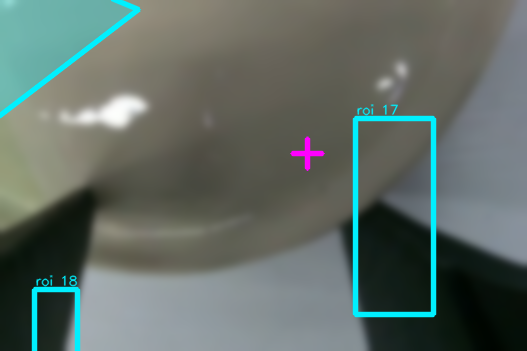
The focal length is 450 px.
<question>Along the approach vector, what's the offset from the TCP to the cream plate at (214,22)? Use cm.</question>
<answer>Approximately 3.1 centimeters</answer>
